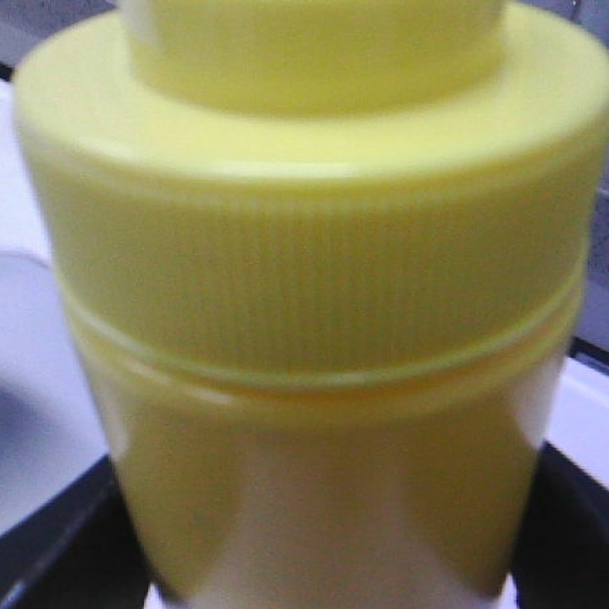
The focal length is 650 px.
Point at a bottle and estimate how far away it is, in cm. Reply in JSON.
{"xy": [315, 205], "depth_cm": 4.9}
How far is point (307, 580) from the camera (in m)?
0.07
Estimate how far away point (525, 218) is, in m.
0.06
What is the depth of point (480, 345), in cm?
6.3
